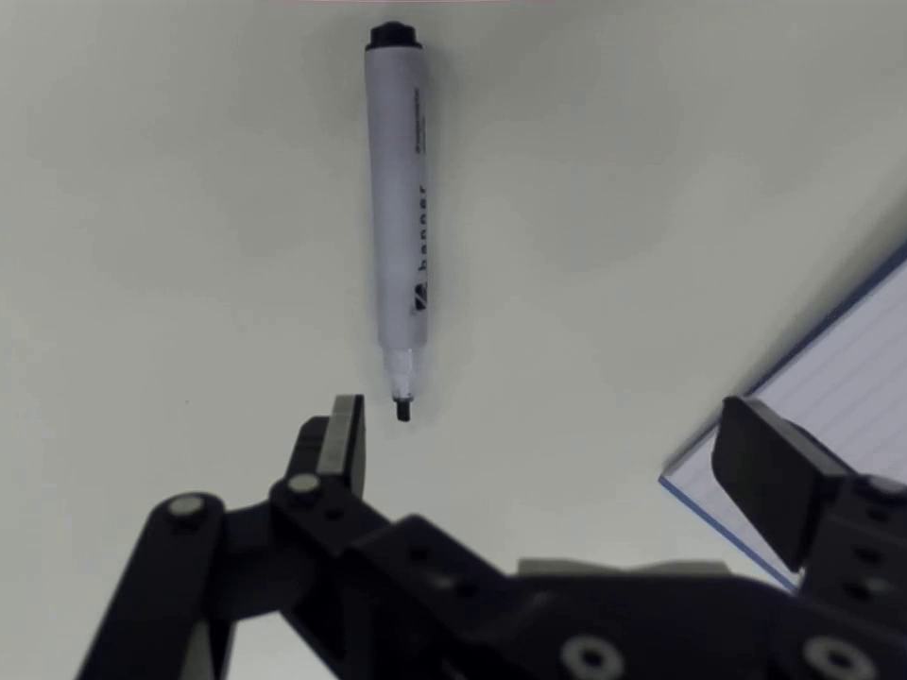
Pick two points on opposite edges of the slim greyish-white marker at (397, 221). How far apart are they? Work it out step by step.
Actual size ~ 1.7 cm
Opposite edges: (372, 222), (427, 220)
Size in pixels = sqrt((427 - 372)**2 + (222 - 220)**2) = 55 px
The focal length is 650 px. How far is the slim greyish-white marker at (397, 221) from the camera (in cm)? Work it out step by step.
Depth = focal length * actual size / size in pixels = 650 * 1.7 / 55 = 20.1 cm
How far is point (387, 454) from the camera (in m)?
0.226
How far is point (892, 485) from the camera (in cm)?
11.2
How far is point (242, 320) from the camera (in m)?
0.222
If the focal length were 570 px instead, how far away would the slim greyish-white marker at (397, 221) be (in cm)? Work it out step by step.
Depth = focal length * actual size / size in pixels = 570 * 1.7 / 55 = 17.6 cm
